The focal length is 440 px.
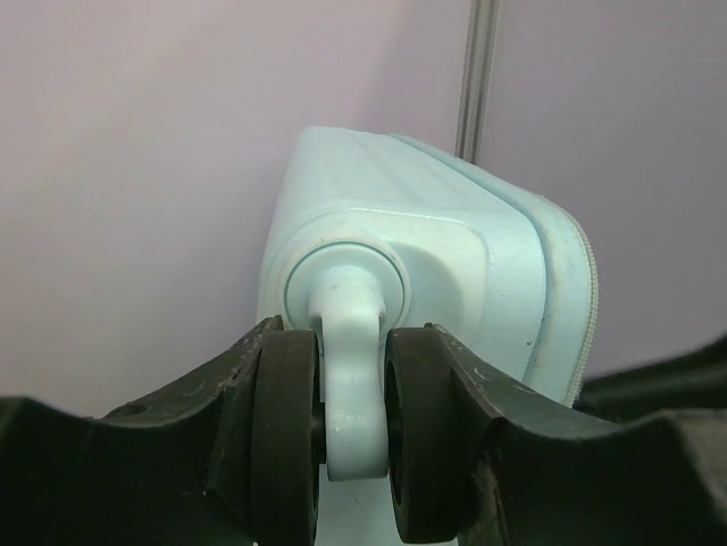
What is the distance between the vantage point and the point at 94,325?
1.720 ft

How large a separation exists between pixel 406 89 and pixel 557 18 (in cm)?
21.5

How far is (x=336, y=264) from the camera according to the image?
15.2cm

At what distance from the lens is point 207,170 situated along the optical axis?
1.732 feet

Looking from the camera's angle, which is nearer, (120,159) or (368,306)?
(368,306)

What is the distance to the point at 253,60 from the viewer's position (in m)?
0.508

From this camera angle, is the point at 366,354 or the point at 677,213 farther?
the point at 677,213

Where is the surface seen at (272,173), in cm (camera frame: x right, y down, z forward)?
(-12.1, -13.5, 57.6)

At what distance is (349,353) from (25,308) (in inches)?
19.78

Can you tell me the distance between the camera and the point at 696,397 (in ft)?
0.651

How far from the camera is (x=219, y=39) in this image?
480 mm

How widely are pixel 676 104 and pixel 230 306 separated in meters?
0.604

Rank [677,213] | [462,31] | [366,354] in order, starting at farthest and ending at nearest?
[462,31]
[677,213]
[366,354]

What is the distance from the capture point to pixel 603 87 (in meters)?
0.552

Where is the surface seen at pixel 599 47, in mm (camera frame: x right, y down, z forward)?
(291, -286, 545)

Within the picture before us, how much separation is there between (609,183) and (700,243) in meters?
0.129

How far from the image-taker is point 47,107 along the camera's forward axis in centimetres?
42.0

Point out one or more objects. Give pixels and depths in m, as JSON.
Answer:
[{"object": "mint bracket", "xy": [354, 387], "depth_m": 0.118}]
